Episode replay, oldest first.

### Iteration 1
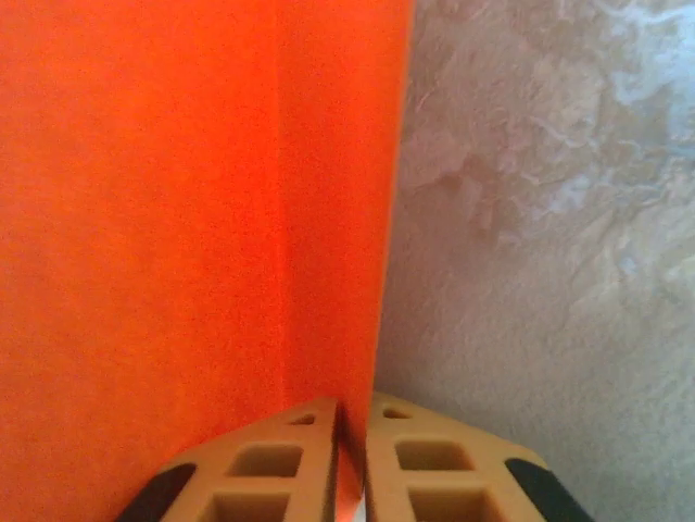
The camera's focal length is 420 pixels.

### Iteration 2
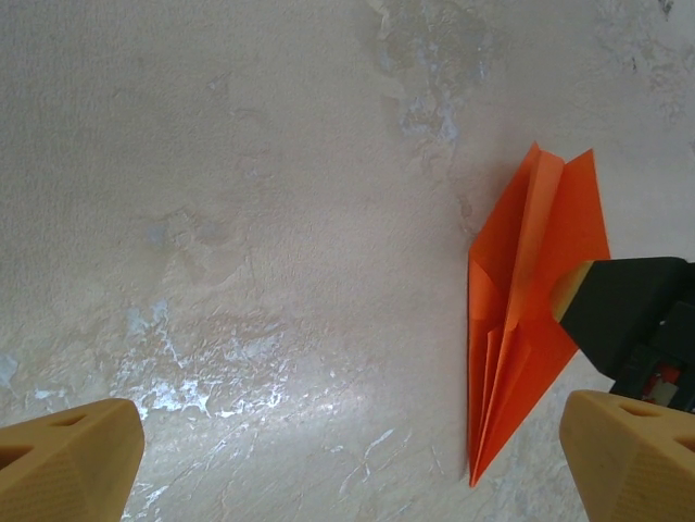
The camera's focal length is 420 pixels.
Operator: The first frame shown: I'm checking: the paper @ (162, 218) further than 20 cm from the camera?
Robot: No
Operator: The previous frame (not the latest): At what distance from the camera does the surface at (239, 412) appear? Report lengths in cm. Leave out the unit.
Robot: 8.6
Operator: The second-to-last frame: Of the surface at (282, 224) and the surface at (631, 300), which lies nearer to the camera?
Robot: surface at (631, 300)
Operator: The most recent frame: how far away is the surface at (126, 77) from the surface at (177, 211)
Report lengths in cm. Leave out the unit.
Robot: 4.9
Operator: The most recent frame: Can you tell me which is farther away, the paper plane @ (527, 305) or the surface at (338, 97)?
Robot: paper plane @ (527, 305)
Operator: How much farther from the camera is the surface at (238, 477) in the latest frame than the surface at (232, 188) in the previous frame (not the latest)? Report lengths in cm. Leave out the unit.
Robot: 9.4
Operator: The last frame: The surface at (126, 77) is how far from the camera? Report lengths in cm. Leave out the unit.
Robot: 14.5
